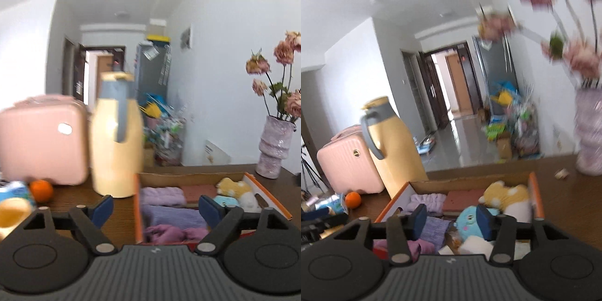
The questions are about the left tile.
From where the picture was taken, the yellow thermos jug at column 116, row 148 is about 0.39 meters away.
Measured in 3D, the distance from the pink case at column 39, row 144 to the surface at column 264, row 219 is 0.48 meters.
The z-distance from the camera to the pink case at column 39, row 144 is 0.39 meters.
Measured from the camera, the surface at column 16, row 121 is 0.35 meters away.
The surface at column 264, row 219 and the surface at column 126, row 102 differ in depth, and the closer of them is the surface at column 264, row 219.
